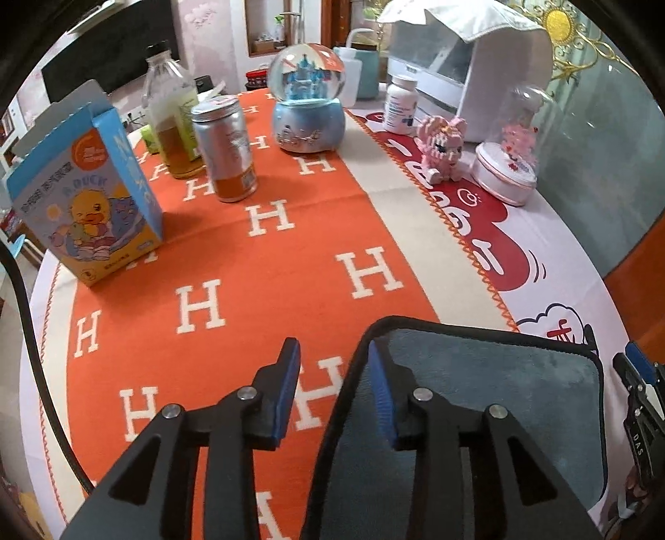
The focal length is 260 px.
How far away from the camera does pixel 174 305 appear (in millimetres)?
195

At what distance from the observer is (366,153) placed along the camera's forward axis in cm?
32.2

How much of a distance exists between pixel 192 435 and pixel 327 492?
11.0 cm

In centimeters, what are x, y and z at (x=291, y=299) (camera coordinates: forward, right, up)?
(20.2, -3.2, -1.4)

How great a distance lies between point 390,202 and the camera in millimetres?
266

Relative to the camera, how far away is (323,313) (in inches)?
7.74

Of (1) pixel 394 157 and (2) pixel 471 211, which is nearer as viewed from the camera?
(2) pixel 471 211

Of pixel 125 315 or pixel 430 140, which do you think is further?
pixel 430 140

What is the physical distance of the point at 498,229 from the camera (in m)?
0.26

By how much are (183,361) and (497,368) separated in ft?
0.81

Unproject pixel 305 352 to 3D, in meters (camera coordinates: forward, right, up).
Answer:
(0.180, -0.018, -0.051)

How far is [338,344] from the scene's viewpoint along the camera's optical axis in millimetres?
184

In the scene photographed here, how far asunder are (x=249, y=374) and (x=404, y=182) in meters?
0.27

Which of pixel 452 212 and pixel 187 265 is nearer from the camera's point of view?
pixel 187 265

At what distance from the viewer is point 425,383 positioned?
0.16 m

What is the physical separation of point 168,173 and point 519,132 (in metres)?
0.51

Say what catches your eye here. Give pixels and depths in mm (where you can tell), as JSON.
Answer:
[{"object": "can", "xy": [227, 154], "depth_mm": 215}, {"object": "snow globe", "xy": [309, 104], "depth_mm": 259}, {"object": "glass dome", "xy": [513, 154]}, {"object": "blue duck box", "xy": [89, 195]}, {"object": "glass bottle", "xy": [173, 121]}, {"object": "orange cloth", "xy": [258, 266], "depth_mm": 218}]

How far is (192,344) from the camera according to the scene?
179 millimetres
